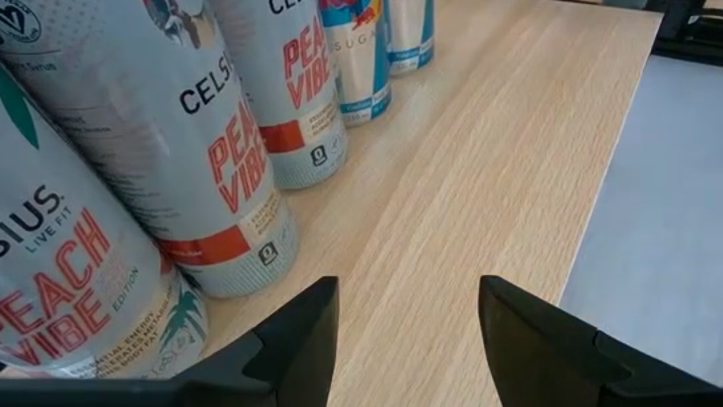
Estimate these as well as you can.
Operator: Estimate the distance that separates pixel <624, 18> and pixel <610, 144>.
1: 3.7 in
2: 7.9 in
3: 5.4 in
Robot: 3
Operator: What depth does the camera see pixel <350, 14> at?
1: 16.1 in
2: 8.3 in
3: 31.1 in
4: 4.3 in
Robot: 2
Operator: Distance from pixel <398, 275> to pixel <378, 392>?
1: 1.4 in
2: 2.0 in
Robot: 2
Operator: Roughly how far is pixel <350, 14> from pixel <23, 214> in the actual scene?
1: 10.8 in
2: 31.1 in
3: 6.4 in
4: 18.3 in
Robot: 3
